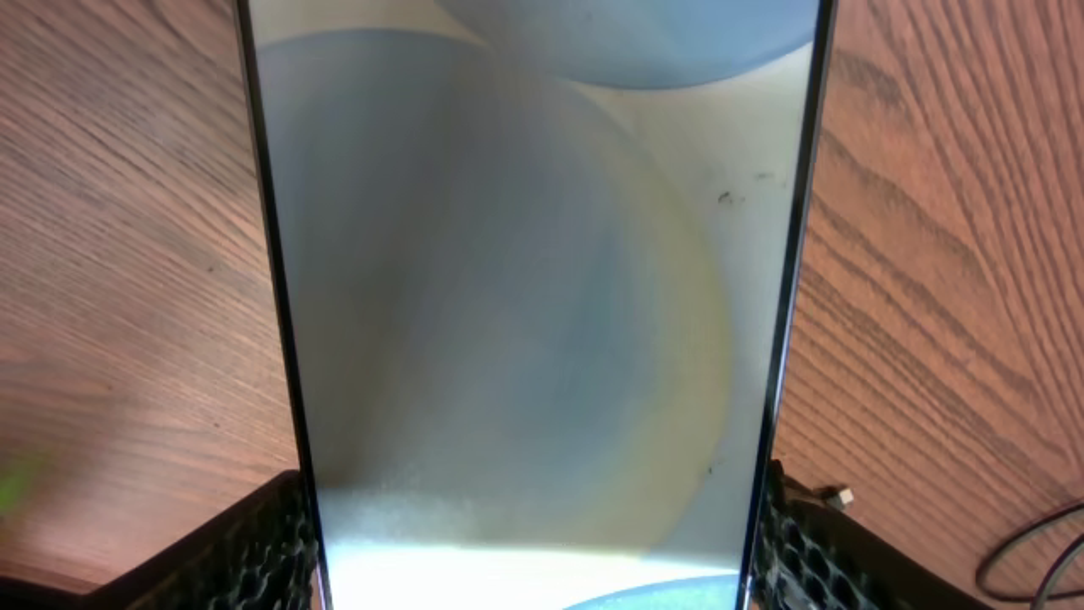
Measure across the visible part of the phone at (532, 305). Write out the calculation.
Real size ~ 7.3 cm
Endpoints: (278, 305), (791, 305)
Apparent size = 791 - 278 = 513 px
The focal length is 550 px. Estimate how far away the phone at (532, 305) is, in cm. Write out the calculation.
Distance from the camera = focal length * real size / apparent size = 550 * 7.3 / 513 = 7.8 cm
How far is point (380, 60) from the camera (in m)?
0.069
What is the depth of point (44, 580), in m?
0.325
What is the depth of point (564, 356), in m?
0.080
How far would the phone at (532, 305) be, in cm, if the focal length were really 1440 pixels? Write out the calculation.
Distance from the camera = focal length * real size / apparent size = 1440 * 7.3 / 513 = 20.5 cm
